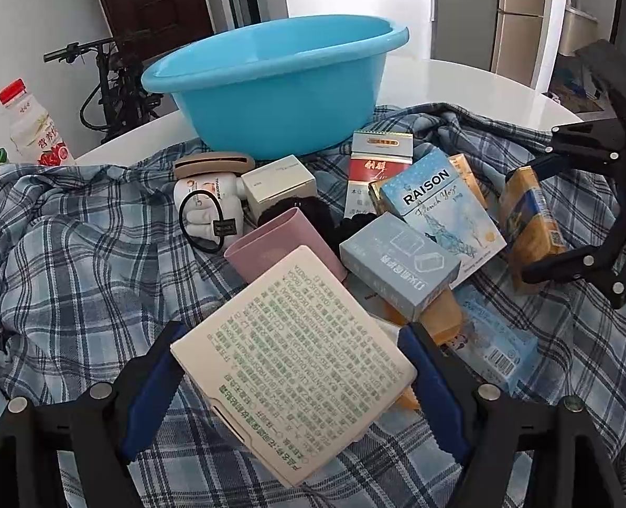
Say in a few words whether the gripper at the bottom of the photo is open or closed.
Open, around a box

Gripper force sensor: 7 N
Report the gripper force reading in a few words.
7 N

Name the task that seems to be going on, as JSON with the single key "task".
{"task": "picking up small items from a cloth-covered table"}

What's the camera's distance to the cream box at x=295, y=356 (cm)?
9.2

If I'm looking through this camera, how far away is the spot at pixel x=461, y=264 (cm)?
20.4

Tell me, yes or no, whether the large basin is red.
No, it isn't

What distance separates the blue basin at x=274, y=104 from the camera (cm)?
25.2

